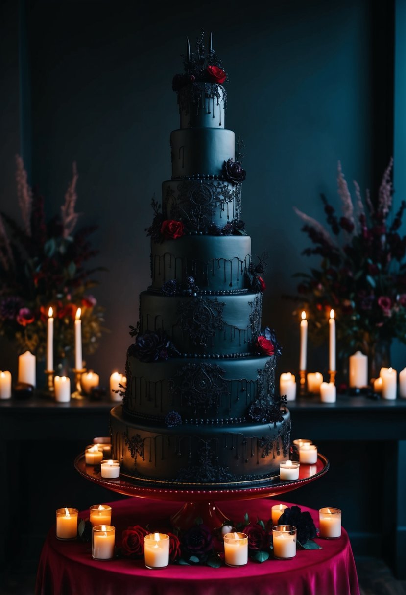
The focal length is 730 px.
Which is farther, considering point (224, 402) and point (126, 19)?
point (126, 19)

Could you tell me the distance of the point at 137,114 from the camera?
176 inches

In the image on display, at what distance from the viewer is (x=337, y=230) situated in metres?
4.30

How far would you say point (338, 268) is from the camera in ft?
14.0

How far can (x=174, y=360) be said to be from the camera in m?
2.82

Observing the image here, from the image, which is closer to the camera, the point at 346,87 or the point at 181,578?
the point at 181,578

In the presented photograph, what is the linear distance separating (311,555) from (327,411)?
4.53ft

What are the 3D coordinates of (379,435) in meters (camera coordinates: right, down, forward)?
(0.97, 0.75, 3.99)

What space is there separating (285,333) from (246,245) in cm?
169

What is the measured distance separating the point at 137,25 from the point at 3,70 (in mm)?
853

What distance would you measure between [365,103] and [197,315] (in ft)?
7.73

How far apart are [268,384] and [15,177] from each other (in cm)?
222

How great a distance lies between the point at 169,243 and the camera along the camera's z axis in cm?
293

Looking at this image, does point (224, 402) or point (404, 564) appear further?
point (404, 564)

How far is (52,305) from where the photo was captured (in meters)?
4.10

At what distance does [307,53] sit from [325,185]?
82 centimetres

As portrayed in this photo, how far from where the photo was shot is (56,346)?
412cm

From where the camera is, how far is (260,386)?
288 cm

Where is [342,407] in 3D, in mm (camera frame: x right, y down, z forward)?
(754, 594, 3934)

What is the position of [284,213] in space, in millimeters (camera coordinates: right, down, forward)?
(510, -524, 4543)

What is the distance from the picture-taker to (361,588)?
405 cm
